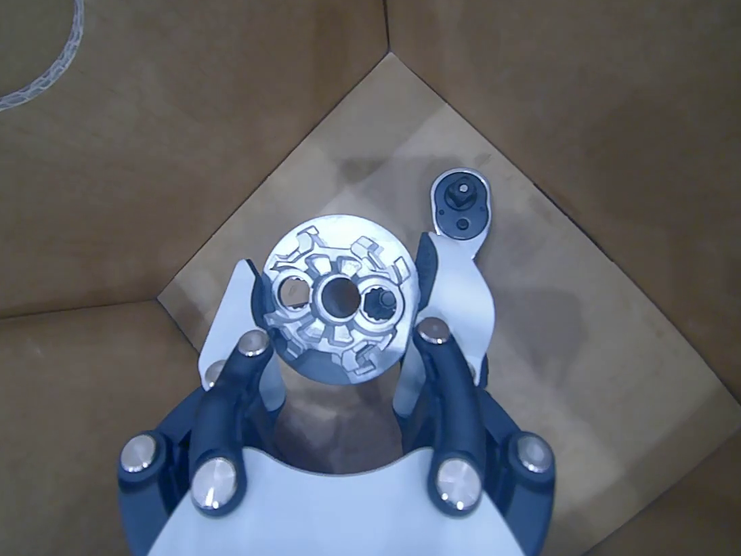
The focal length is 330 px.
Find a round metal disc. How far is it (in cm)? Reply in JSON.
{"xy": [336, 307], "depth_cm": 11.3}
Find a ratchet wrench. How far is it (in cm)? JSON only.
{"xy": [460, 204], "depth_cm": 16.3}
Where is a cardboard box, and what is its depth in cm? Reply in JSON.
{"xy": [133, 159], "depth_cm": 12.0}
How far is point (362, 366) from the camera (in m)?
0.109
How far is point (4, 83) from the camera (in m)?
0.074
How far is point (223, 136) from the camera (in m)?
0.144
